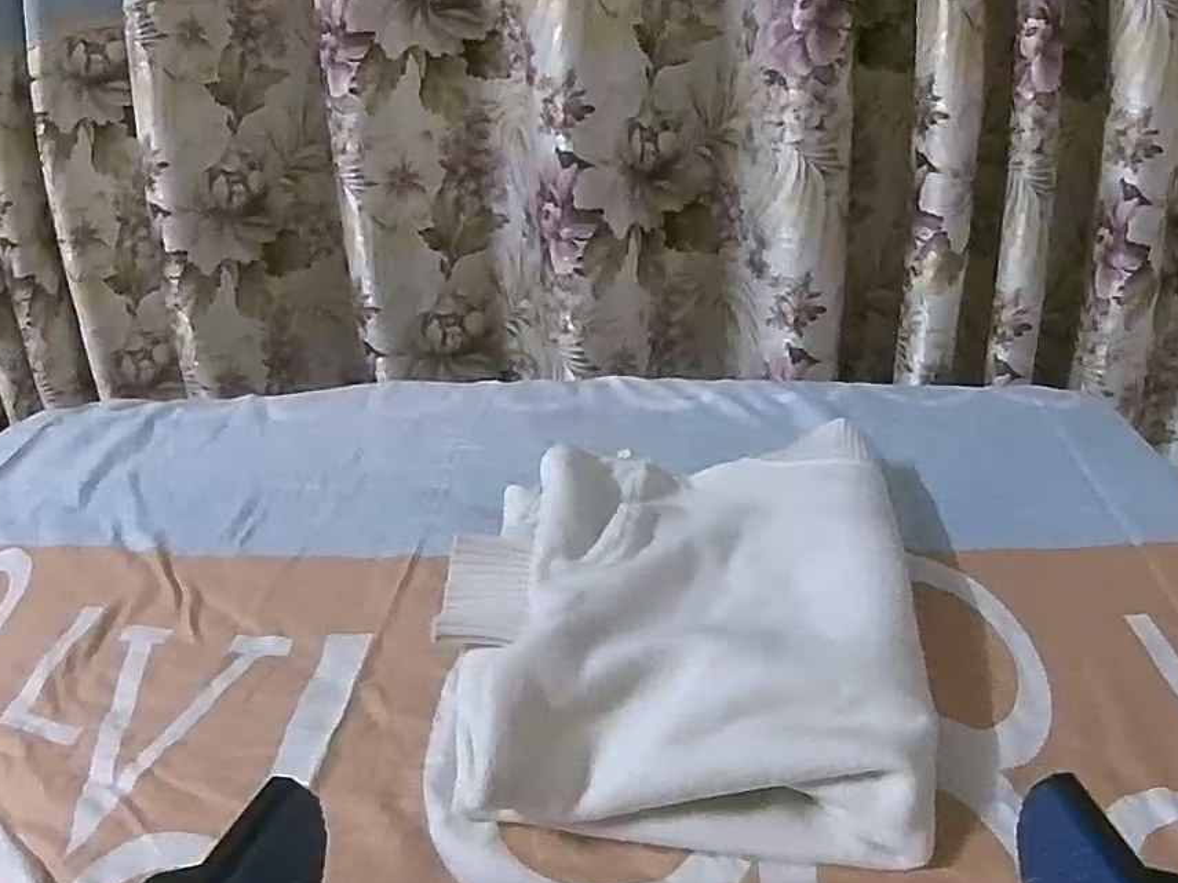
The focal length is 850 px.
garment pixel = (x=717, y=670)
